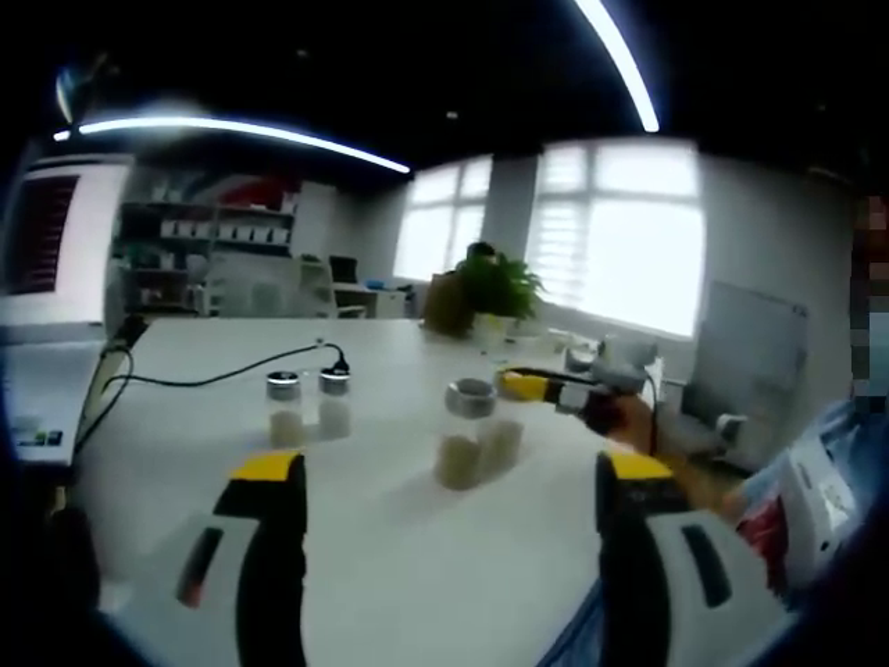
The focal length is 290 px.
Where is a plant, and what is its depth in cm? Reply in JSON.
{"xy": [502, 288], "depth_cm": 106.0}
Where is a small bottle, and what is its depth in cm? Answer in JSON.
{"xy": [282, 382], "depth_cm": 29.6}
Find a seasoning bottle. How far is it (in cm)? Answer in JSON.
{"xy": [470, 399], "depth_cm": 28.4}
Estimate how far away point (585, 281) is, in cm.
239.9
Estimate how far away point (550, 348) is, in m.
1.184
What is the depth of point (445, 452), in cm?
30.0
